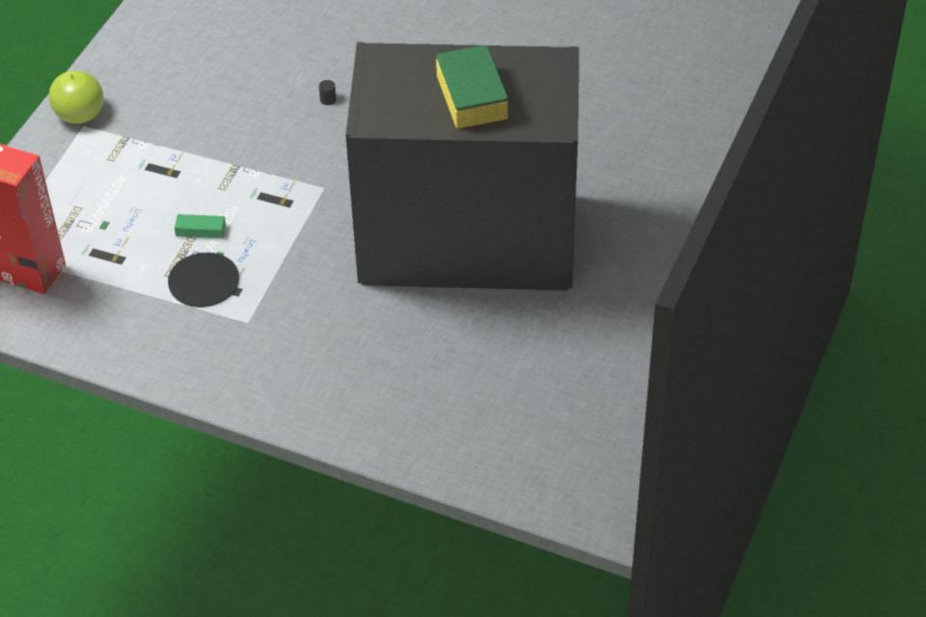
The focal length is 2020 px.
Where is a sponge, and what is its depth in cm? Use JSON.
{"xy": [472, 86], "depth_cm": 254.2}
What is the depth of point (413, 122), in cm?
255.4
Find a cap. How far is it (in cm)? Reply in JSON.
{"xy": [327, 93], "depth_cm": 296.4}
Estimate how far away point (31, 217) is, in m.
2.649
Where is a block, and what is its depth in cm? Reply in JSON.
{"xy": [200, 226], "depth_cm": 280.2}
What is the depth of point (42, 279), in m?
2.730
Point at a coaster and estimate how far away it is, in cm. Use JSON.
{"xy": [204, 280], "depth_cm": 275.6}
